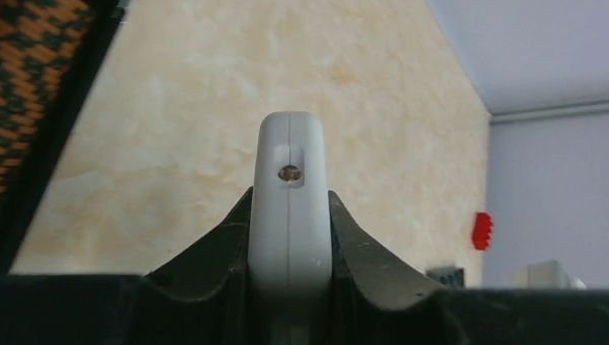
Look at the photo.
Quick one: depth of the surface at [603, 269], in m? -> 0.782 metres
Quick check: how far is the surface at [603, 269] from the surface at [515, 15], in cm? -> 46.6 centimetres
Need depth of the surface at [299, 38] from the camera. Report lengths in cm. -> 41.8 centimetres
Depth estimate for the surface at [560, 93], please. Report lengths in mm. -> 892 millimetres
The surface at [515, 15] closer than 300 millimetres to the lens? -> no
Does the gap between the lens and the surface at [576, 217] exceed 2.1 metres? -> no
